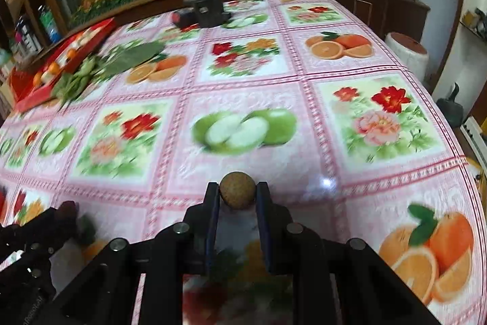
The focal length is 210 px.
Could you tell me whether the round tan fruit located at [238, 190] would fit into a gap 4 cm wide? Yes.
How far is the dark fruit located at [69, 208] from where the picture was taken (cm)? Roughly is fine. 12 cm.
